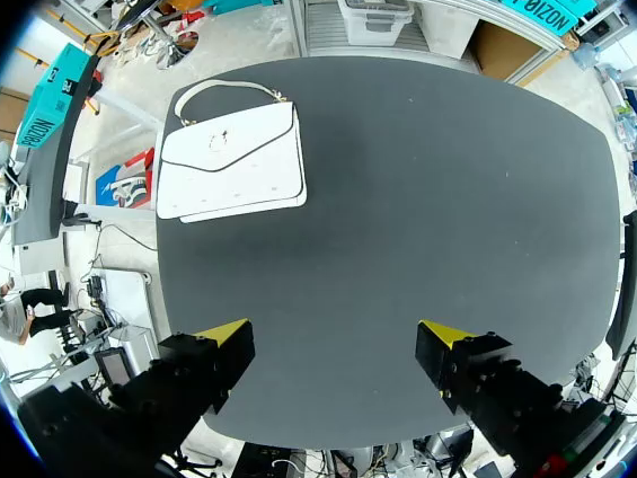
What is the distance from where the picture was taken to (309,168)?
319mm

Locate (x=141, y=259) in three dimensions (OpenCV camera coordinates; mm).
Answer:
(-1027, 114, 1100)

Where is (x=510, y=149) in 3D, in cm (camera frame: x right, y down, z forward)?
(32.9, -15.9, 29.3)

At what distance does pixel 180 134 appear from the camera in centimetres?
26.8

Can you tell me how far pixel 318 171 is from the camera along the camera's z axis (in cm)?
31.8

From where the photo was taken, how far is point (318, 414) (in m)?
0.331

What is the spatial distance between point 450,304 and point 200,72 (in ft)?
5.506

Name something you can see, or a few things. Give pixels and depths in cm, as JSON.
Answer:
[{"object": "handbag", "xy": [235, 160], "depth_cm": 25.9}]

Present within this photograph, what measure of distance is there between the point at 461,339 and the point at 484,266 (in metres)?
0.300

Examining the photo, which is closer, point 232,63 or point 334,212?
point 334,212

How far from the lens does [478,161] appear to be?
30.0 centimetres

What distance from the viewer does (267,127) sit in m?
0.257

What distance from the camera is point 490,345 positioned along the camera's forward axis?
0.065 meters

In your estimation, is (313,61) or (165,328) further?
(165,328)

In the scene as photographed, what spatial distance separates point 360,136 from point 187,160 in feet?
0.777

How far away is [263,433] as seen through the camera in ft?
1.119

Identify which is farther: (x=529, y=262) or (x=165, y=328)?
(x=165, y=328)

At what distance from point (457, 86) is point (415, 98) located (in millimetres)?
97
